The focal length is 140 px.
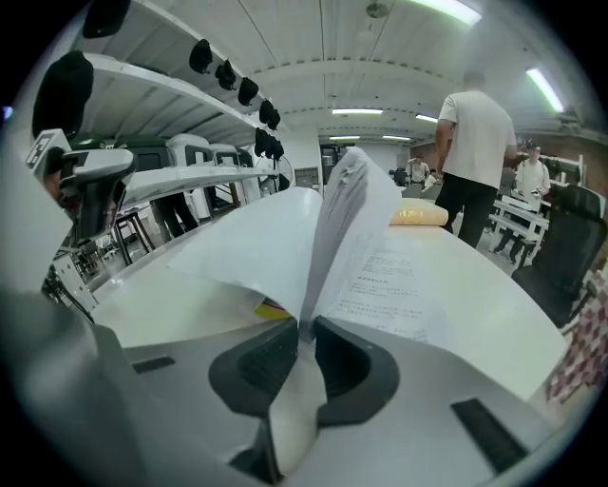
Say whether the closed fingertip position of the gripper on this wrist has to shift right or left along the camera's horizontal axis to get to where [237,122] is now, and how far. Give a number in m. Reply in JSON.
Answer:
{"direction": "left", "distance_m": 0.525}

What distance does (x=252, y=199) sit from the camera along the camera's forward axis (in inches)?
76.35

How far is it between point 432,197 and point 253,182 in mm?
2999

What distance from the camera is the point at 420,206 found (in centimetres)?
32.0

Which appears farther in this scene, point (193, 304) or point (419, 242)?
point (419, 242)

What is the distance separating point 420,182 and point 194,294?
15.881ft

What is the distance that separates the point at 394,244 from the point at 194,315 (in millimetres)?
320

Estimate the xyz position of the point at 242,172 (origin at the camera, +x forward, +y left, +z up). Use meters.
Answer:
(0.884, 0.443, 0.514)

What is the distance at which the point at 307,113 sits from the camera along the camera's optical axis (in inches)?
124.08

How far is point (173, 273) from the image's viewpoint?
237mm

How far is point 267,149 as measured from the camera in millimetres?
1134

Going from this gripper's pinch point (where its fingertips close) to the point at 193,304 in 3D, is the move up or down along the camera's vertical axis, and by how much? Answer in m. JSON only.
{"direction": "down", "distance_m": 0.027}

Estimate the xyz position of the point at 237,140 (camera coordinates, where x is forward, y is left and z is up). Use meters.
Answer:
(1.227, 0.723, 1.122)

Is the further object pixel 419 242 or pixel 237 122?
pixel 237 122

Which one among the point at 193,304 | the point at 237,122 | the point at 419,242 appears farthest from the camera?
the point at 237,122

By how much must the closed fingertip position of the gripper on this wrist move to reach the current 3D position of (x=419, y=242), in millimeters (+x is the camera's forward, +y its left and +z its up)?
(125, -220, 62)

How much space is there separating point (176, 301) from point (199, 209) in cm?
407.4

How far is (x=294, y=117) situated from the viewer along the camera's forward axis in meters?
3.296

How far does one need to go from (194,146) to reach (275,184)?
204.9cm

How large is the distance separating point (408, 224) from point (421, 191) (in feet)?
8.318

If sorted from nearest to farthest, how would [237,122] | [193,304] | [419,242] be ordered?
1. [193,304]
2. [419,242]
3. [237,122]

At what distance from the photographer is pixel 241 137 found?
1.165 m

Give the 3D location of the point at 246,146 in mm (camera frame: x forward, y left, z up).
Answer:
(1479, 737, 1238)

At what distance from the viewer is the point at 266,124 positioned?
1.256 metres

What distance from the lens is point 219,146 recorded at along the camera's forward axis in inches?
32.62
